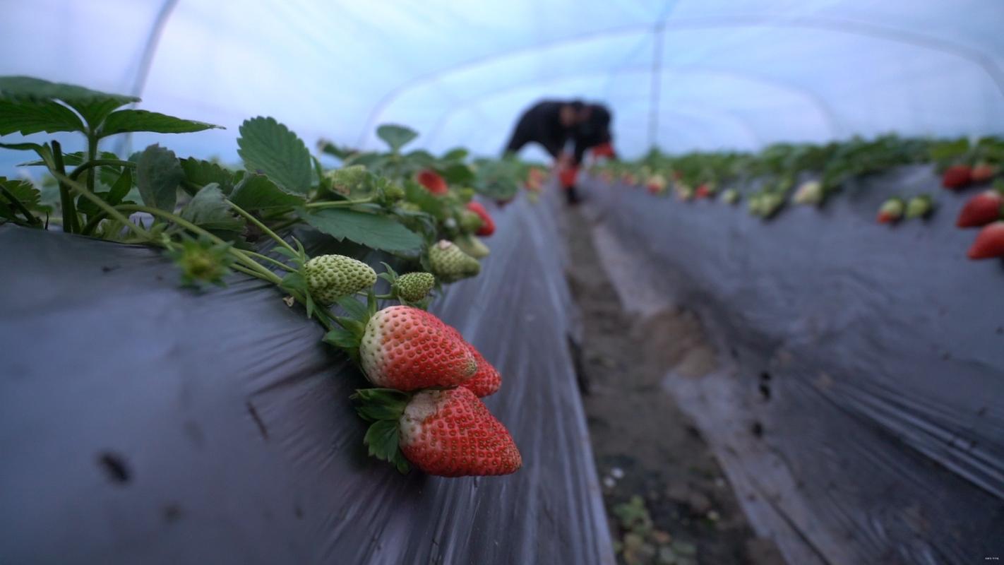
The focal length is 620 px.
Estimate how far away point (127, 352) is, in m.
0.160
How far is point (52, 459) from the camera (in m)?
0.140
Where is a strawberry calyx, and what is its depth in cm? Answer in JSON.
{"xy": [383, 422], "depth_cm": 20.9}
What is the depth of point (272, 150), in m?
0.263
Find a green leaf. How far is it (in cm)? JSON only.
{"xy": [363, 229], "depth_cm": 26.4}
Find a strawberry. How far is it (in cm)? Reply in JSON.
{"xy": [437, 431], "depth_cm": 20.3}
